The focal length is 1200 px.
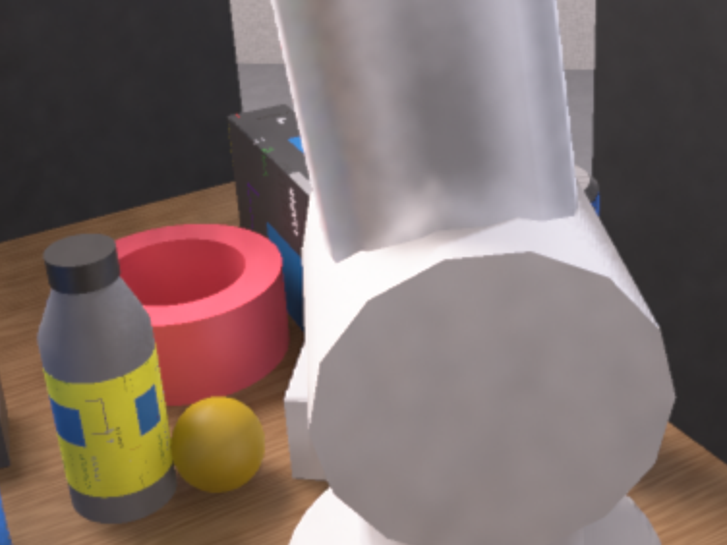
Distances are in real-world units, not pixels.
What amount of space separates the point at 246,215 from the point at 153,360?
0.703 feet

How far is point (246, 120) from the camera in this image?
70.0 cm

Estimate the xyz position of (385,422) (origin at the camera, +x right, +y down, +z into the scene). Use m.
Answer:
(0.007, 0.044, 0.357)

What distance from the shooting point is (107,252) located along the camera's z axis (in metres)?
0.498

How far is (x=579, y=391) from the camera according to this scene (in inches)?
14.03

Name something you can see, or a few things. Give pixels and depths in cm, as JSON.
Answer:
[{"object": "bottle", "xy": [103, 385], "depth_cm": 50.5}, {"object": "ball", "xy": [217, 445], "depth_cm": 52.9}]

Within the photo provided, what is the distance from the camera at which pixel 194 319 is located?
59.8 centimetres

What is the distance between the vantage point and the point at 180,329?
597mm

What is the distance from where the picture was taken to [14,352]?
675 mm

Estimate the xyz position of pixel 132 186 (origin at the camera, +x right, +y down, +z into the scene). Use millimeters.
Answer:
(-195, -73, 1011)

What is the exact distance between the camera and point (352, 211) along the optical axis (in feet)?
1.173

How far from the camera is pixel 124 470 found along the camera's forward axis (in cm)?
52.7
